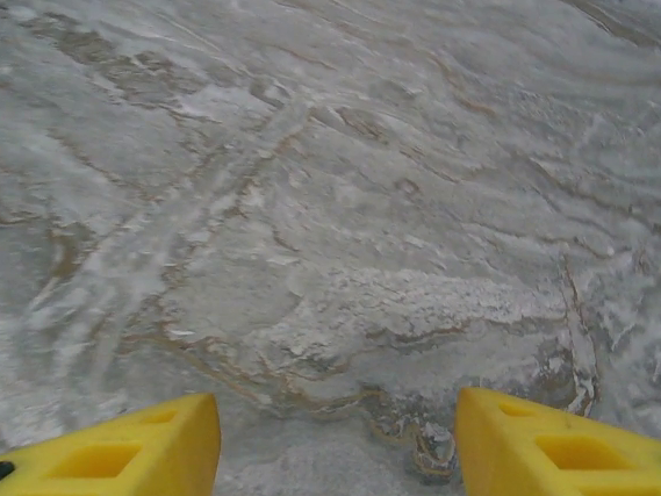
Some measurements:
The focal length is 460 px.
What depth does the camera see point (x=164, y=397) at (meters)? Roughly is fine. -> 0.19 meters
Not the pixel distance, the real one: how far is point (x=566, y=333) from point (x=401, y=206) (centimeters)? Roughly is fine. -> 11 centimeters
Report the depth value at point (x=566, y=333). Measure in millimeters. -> 229 millimeters
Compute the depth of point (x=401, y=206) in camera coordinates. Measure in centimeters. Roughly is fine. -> 25 centimeters
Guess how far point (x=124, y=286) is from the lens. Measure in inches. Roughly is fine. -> 8 inches
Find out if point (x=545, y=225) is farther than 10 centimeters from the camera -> yes
